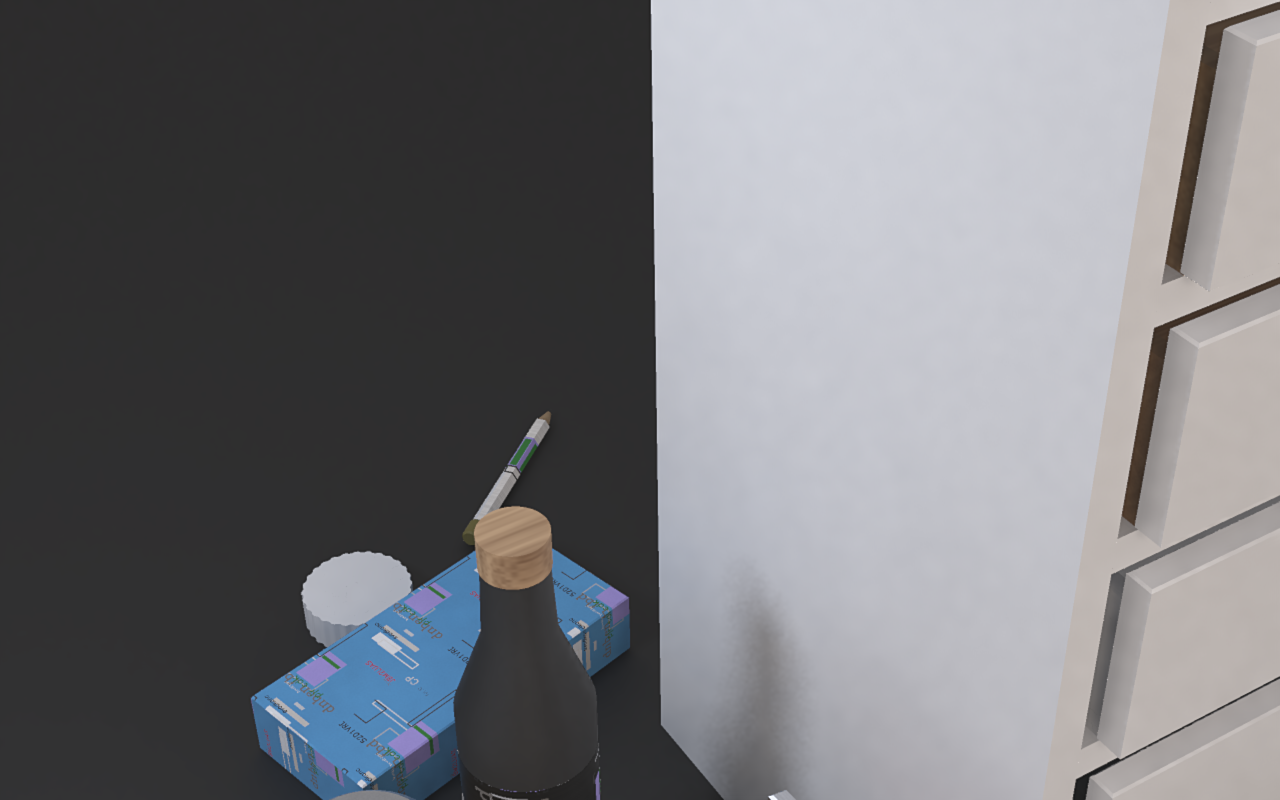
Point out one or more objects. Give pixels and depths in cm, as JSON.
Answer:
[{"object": "pencil", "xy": [510, 474], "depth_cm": 113.6}, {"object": "box", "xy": [410, 682], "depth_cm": 96.2}]

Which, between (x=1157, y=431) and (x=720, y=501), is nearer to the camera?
(x=1157, y=431)

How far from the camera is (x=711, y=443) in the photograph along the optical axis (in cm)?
82.9

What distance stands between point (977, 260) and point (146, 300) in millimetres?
819

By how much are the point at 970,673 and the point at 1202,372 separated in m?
0.170

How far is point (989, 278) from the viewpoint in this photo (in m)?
0.614

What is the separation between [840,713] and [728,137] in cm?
24.6

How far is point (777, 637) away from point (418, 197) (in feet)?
2.178

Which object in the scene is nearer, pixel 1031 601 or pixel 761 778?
pixel 1031 601

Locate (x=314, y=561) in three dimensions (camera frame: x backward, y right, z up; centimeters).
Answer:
(-109.2, -18.3, -9.1)

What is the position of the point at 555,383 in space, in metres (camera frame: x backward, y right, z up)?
(-1.224, -0.053, 0.010)

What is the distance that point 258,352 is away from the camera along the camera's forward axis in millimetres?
1256

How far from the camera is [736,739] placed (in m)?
0.910

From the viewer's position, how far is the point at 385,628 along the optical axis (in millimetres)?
993

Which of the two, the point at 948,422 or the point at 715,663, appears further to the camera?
the point at 715,663

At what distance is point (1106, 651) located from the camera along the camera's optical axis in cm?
66.9

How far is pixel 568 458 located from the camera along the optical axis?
1.163 metres

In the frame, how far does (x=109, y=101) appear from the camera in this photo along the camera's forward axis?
153.6 cm
